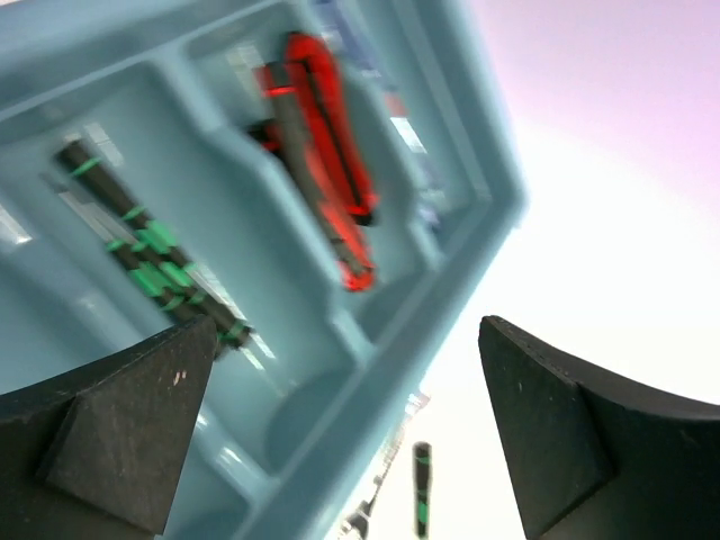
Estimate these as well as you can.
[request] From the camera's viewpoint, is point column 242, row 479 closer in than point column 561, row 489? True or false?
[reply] False
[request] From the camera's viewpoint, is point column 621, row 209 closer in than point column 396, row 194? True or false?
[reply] False
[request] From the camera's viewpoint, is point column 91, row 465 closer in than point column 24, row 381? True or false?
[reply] True
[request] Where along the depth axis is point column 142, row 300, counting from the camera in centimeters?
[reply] 27.0 cm
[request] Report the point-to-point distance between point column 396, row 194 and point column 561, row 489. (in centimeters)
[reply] 30.0 cm
